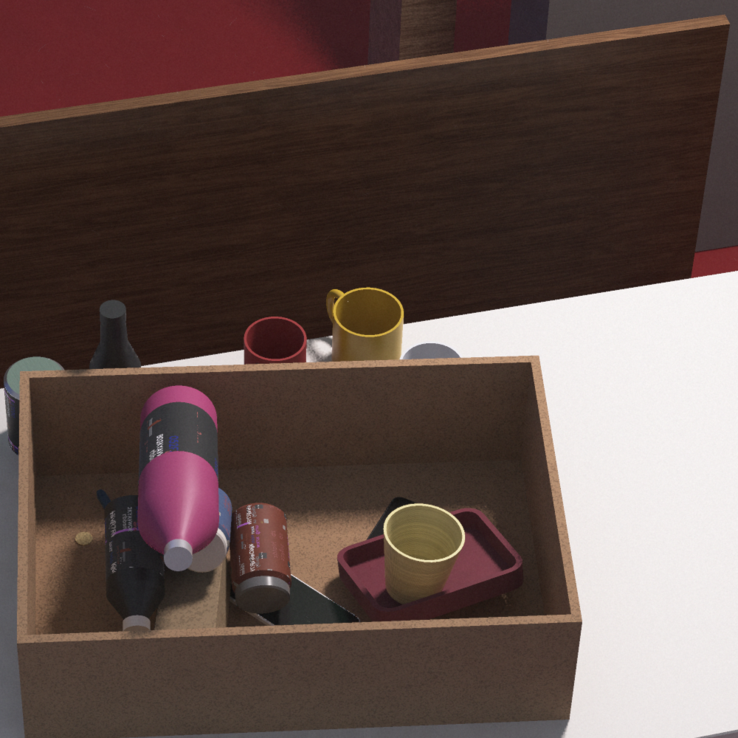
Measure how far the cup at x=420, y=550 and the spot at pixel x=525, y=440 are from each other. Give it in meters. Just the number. 0.23
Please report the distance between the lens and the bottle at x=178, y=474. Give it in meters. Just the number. 3.15
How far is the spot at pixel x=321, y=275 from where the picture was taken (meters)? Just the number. 3.96
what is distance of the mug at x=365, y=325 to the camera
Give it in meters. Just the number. 3.62
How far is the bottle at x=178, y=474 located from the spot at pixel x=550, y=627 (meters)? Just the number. 0.43
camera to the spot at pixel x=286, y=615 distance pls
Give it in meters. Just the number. 3.31
